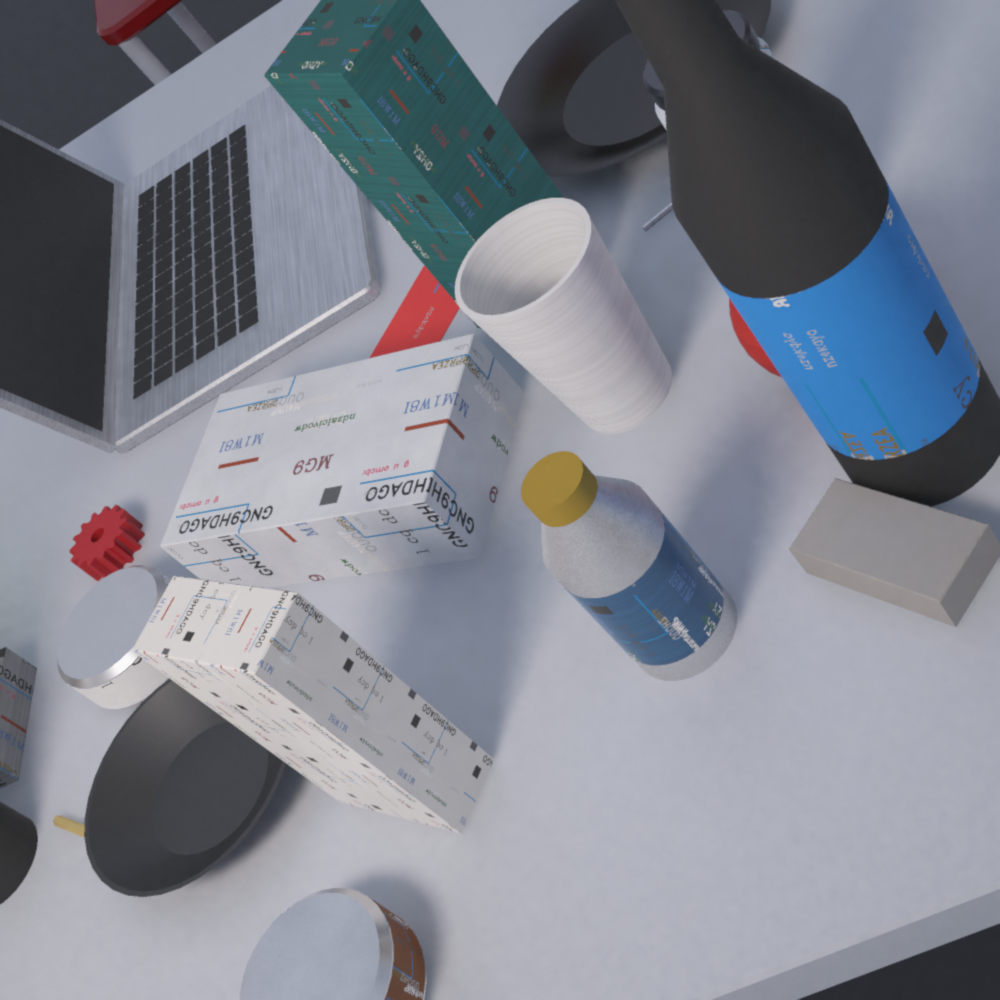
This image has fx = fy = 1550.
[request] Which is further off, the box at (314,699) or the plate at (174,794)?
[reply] Farther: the plate
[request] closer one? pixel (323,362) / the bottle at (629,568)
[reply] The bottle at (629,568) is closest.
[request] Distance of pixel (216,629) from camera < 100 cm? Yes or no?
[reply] yes
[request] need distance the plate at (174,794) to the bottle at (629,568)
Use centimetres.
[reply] 33.2 cm
